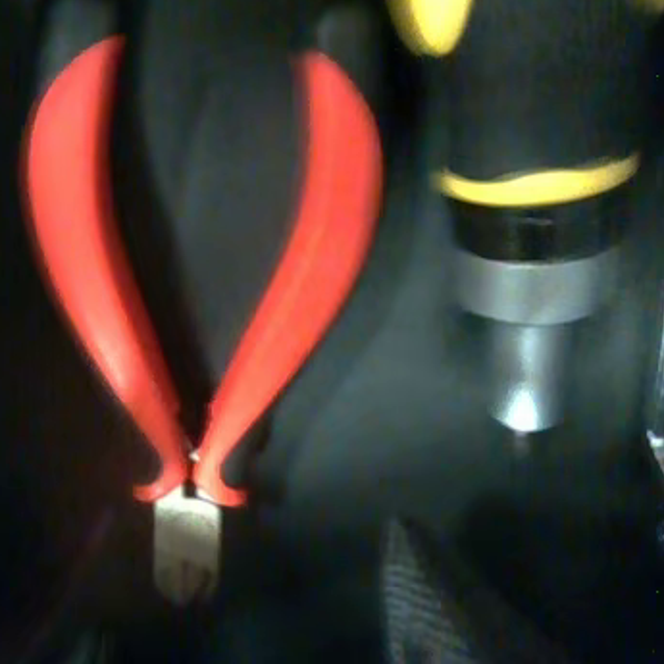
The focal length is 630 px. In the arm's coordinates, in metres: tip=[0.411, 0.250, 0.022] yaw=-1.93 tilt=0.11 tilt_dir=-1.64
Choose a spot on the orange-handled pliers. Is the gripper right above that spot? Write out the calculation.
Orange-handled pliers: pixel (74, 228)
Spot straight below the gripper: (242, 492)
Error right in the picture: about -0.024 m
Error up in the picture: about 0.046 m
Picture right, in the arm's axes = (cos(yaw), sin(yaw)) = (cos(-1.93), sin(-1.93)) = (-0.352, -0.936)
Picture up, in the arm's axes = (-sin(yaw), cos(yaw)) = (0.936, -0.352)
Move = error right * picture right + error up * picture up = -0.024 * (-0.352, -0.936) + 0.046 * (0.936, -0.352) = (0.052, 0.006) m
Target = tip + move = (0.411, 0.250) + (0.052, 0.006) = (0.463, 0.256) m
Length of the move = sqrt(0.052^2 + 0.006^2) = 0.052 m
Lined up (within 0.02 m)? 0.052 >= 0.02, so no
